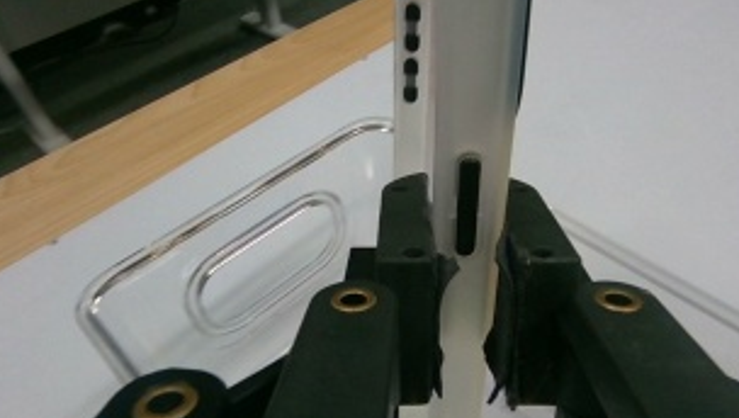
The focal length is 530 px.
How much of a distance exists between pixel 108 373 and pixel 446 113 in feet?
0.572

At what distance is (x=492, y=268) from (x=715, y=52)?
0.319m

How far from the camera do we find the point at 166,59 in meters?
1.725

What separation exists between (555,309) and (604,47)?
0.302 meters

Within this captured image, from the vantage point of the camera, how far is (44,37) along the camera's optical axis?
1398mm

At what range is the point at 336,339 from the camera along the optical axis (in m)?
0.069

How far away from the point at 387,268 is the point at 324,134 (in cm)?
21.3

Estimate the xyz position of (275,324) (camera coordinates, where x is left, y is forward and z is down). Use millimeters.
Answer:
(35, 203, 44)

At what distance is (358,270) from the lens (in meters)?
0.093

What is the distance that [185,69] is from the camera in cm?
167.5

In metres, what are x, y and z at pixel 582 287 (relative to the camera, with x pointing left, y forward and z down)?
(-0.033, 0.078, 0.012)

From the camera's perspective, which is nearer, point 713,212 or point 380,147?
point 713,212

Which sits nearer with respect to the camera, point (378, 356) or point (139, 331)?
point (378, 356)

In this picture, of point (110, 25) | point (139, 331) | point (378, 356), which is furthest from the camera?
point (110, 25)

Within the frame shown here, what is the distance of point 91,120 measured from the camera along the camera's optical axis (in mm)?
1519

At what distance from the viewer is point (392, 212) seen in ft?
0.323

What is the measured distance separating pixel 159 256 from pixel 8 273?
6.5 cm

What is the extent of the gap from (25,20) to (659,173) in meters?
1.515

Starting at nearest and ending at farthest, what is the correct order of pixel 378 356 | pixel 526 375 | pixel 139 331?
pixel 378 356 → pixel 526 375 → pixel 139 331

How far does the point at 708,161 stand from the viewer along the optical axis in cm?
24.5

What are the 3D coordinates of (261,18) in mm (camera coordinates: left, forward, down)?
(336, 1742, -600)

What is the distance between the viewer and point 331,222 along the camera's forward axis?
0.241 m

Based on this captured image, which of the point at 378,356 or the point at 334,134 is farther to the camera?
the point at 334,134
